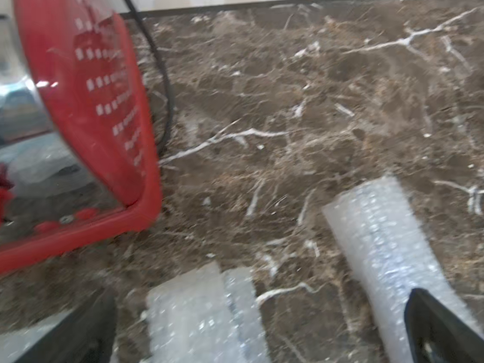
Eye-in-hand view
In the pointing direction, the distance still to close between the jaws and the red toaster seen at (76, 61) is 10.3cm.
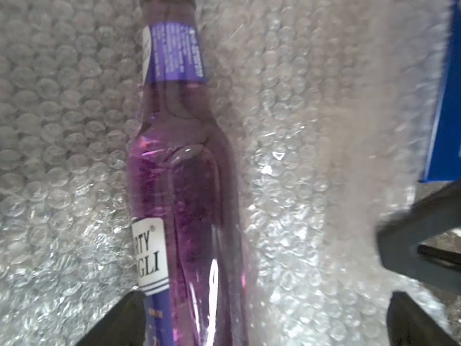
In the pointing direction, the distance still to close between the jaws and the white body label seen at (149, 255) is 3.0cm.
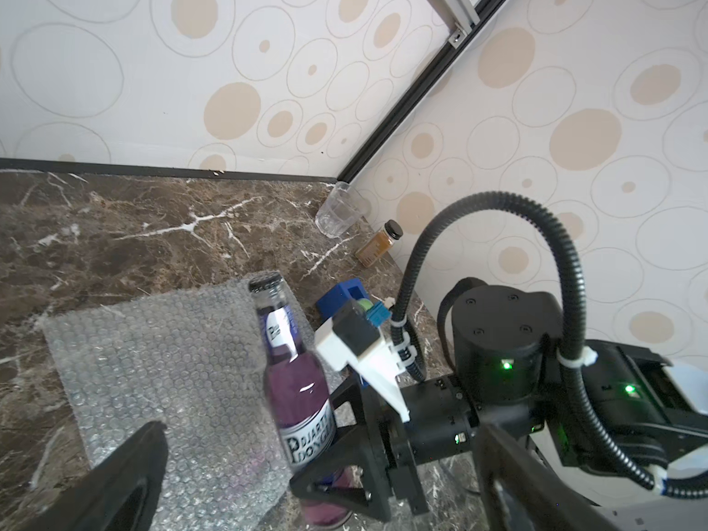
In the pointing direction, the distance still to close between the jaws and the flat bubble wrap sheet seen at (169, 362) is 19.6cm.
